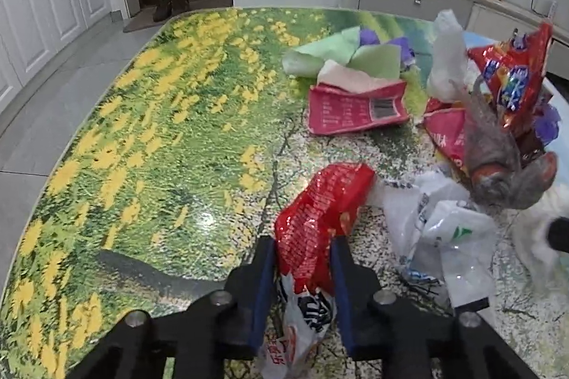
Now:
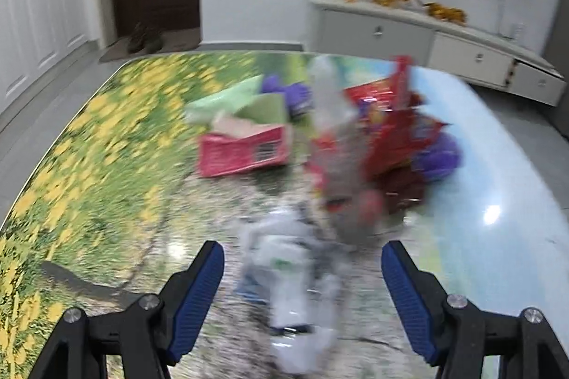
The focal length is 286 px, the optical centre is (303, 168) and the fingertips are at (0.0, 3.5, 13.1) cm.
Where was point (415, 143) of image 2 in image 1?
[538, 110]
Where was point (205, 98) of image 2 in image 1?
[296, 48]
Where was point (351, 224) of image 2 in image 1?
[523, 187]
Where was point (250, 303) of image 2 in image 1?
[404, 283]
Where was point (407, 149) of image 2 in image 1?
[535, 115]
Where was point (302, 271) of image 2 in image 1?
[476, 240]
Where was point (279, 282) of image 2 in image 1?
[450, 255]
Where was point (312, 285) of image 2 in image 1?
[482, 256]
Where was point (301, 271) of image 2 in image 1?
[475, 241]
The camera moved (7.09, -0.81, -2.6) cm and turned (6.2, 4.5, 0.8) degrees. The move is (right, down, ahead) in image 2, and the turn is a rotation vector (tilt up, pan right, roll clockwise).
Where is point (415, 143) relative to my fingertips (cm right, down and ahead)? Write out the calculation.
In image 1: (538, 110)
Lens distortion: too large to triangulate
Depth by eye ≈ 18.2 cm
Right of the camera ≈ 7.5 cm
Down from the camera ≈ -1.7 cm
From the fingertips = (right, down, depth) - fingertips = (7.5, -1.7, 18.2) - (0.0, 3.5, 13.1) = (7.5, -5.2, 5.1) cm
Between the fingers? no
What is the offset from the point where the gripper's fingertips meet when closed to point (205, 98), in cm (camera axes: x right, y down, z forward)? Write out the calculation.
In image 1: (296, 48)
Lens distortion: too large to triangulate
Depth by eye ≈ 23.1 cm
Right of the camera ≈ -8.4 cm
Down from the camera ≈ -6.1 cm
From the fingertips = (right, down, depth) - fingertips = (-8.4, -6.1, 23.1) - (0.0, 3.5, 13.1) = (-8.4, -9.6, 10.0) cm
Between the fingers? no
